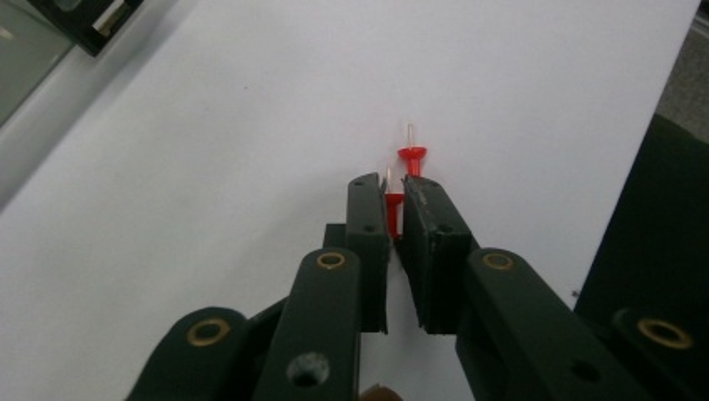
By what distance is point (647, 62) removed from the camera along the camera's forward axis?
5.30 inches

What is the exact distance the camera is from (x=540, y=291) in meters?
0.063

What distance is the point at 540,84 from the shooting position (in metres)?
0.129

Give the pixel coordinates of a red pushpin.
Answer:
(393,208)

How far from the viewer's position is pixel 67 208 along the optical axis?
106 millimetres

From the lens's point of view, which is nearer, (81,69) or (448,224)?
(448,224)

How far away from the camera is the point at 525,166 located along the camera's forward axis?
122 millimetres

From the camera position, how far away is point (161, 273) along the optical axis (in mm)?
105

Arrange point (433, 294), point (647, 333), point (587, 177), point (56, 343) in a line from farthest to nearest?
point (587, 177) > point (56, 343) > point (433, 294) > point (647, 333)

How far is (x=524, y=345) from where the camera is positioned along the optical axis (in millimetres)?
51

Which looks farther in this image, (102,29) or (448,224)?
(102,29)

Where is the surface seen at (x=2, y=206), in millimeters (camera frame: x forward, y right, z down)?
(104, -101, 2)

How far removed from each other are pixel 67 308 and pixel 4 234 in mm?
28

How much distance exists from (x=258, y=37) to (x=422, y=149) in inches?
2.66

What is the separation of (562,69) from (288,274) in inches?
4.73

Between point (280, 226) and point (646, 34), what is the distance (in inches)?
6.04

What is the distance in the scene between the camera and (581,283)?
0.116 meters

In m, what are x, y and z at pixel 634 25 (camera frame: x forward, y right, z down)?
(0.137, 0.107, -0.067)
